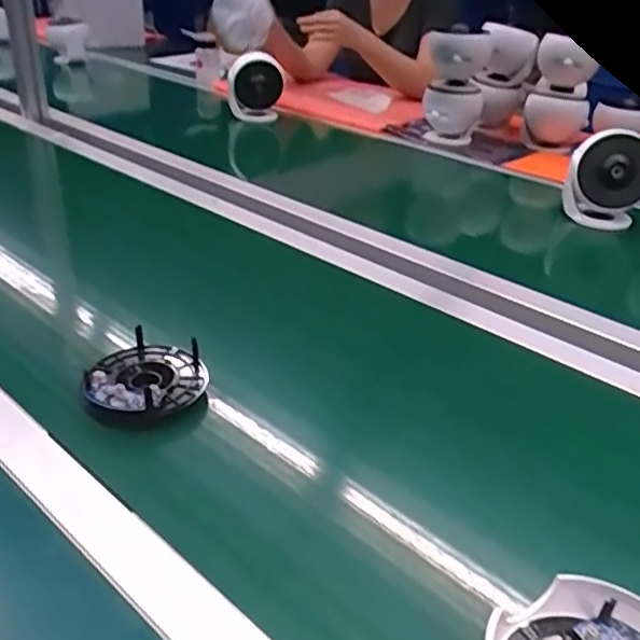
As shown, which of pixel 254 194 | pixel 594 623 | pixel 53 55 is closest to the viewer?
pixel 594 623

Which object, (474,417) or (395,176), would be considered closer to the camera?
(395,176)

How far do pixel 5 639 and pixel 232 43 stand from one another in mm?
1222

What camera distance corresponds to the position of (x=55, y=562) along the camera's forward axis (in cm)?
40.3

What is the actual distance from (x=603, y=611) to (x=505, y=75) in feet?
3.663

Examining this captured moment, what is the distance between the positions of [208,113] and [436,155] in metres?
0.599

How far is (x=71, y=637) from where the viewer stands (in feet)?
1.200

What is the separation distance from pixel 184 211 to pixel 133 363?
0.740 m

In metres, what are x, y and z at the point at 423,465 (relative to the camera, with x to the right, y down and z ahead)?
(0.303, 0.426, 1.904)

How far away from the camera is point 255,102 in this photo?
1.264 metres

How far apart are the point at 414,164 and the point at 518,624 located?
109.3 centimetres

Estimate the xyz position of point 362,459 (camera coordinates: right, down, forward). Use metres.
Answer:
(0.122, 0.402, 1.877)

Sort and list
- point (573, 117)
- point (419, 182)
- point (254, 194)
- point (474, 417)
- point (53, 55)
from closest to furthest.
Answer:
1. point (254, 194)
2. point (573, 117)
3. point (419, 182)
4. point (53, 55)
5. point (474, 417)

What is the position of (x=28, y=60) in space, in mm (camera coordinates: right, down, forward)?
(-515, -458, 1153)

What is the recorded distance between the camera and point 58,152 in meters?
1.171

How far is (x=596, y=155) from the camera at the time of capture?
903mm

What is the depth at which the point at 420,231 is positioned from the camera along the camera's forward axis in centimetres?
144.0

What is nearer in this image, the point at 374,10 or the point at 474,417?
the point at 374,10

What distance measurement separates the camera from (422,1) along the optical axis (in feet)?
5.115

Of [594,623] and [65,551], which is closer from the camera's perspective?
[594,623]

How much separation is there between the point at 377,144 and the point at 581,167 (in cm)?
48.9

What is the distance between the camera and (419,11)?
155.5 centimetres

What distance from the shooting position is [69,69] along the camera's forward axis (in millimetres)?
1671
